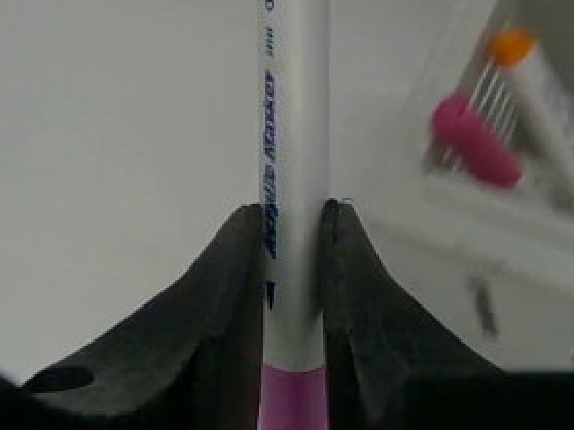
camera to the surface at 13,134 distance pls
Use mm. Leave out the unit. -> 421
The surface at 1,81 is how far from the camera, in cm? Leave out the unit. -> 43.8
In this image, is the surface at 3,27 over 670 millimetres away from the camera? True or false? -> False
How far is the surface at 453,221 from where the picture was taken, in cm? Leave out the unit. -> 20.5
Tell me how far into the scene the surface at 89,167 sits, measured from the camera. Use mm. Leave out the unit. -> 400
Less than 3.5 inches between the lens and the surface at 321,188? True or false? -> False
